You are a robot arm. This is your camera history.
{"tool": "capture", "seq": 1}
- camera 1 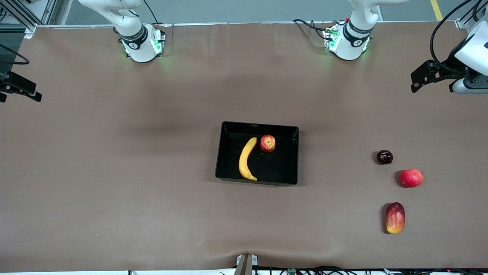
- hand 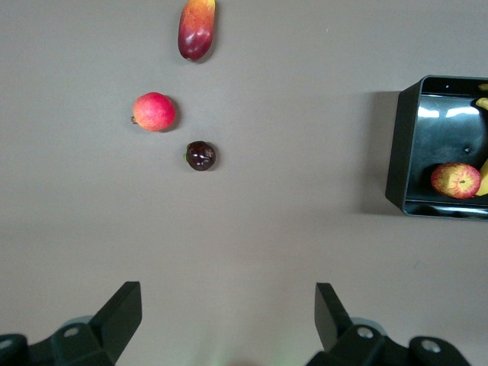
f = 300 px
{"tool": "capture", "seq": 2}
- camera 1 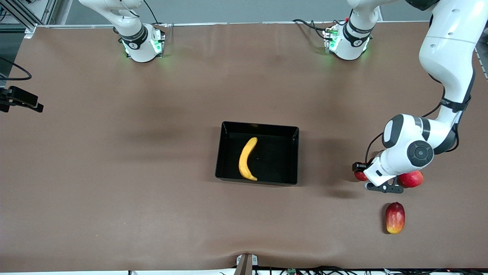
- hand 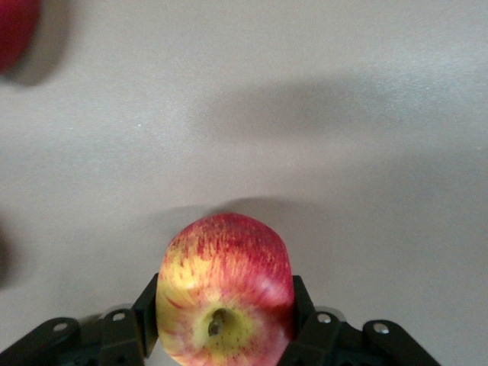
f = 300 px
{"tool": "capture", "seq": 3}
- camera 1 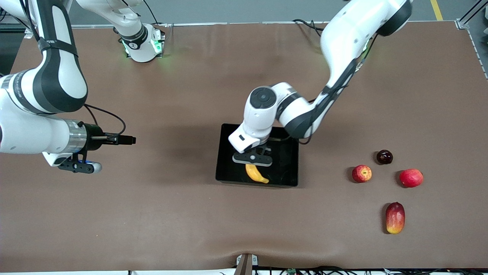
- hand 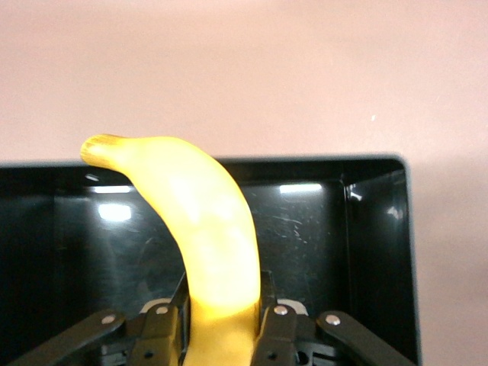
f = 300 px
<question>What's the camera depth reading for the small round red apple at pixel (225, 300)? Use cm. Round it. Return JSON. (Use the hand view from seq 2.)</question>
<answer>{"value_cm": 12}</answer>
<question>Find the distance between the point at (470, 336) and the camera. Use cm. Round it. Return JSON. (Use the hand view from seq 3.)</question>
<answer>{"value_cm": 31}</answer>
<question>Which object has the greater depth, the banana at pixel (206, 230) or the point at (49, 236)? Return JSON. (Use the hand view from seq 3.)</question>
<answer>{"value": "point at (49, 236)"}</answer>
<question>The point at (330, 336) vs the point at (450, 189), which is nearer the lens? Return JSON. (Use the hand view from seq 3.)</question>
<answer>{"value": "point at (330, 336)"}</answer>
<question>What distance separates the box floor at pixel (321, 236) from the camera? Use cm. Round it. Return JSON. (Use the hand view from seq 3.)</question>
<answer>{"value_cm": 31}</answer>
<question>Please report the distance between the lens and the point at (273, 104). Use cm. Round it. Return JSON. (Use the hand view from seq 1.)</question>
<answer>{"value_cm": 61}</answer>
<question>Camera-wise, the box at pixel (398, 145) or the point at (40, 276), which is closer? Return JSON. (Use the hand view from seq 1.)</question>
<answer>{"value": "box at pixel (398, 145)"}</answer>
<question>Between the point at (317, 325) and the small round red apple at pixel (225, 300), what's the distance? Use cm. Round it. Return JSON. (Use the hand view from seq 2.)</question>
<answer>{"value_cm": 4}</answer>
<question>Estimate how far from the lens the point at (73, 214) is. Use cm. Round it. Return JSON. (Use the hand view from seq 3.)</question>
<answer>{"value_cm": 29}</answer>
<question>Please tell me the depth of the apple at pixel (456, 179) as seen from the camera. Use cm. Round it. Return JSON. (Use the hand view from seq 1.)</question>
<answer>{"value_cm": 54}</answer>
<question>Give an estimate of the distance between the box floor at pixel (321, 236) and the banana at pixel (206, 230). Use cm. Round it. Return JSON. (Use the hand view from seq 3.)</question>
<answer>{"value_cm": 21}</answer>
